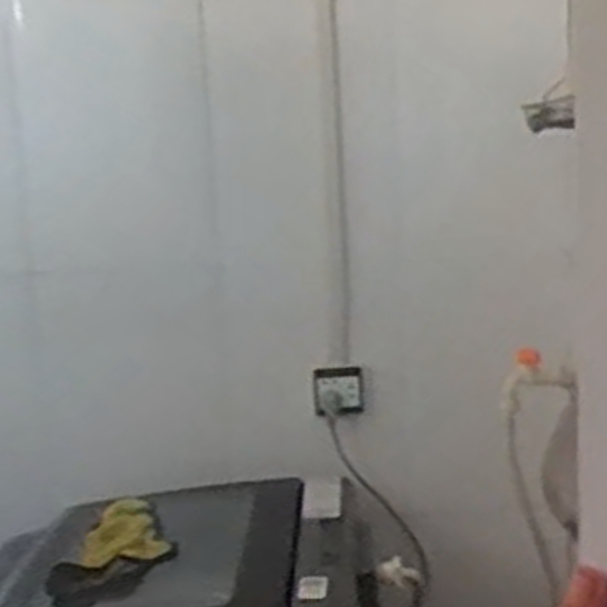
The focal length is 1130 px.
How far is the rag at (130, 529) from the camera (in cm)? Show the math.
Opposite edges: (80, 550), (172, 550)
Real size ≈ 12.4 cm
Apparent size = 172 − 80 = 92 px
Distance = focal length × real size ÷ apparent size = 1130 × 12.4 ÷ 92 = 152.3 cm
